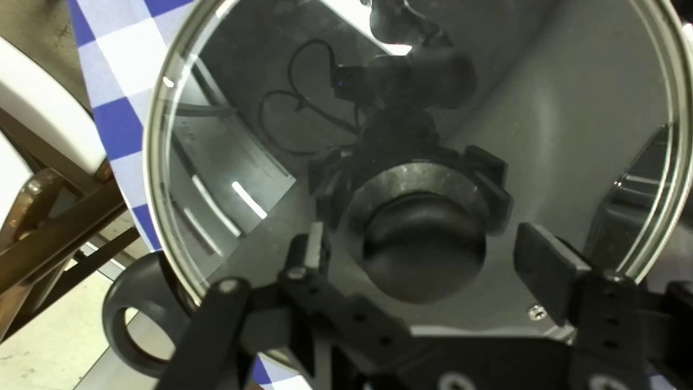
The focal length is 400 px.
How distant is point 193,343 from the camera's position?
90 mm

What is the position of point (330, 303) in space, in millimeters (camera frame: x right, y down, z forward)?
(-4, 27, 101)

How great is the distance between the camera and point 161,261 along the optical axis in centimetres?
22.8

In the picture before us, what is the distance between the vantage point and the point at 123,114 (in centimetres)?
29.5

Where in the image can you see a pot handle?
[115,303]

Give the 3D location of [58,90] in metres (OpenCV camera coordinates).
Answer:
(-0.464, -0.171, 0.639)

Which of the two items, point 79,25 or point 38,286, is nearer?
point 79,25

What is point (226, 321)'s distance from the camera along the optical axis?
9.7 centimetres

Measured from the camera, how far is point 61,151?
0.639 m

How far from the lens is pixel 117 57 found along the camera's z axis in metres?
0.281

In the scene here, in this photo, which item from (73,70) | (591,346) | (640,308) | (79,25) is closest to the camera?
(591,346)

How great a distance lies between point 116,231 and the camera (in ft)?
3.927

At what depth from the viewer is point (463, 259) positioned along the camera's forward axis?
0.146 meters

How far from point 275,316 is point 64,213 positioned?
586 mm

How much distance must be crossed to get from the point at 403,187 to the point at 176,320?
16.5 cm

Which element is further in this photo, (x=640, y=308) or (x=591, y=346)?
(x=640, y=308)

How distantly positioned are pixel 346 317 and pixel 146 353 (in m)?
0.207

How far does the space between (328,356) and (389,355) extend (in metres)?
0.022
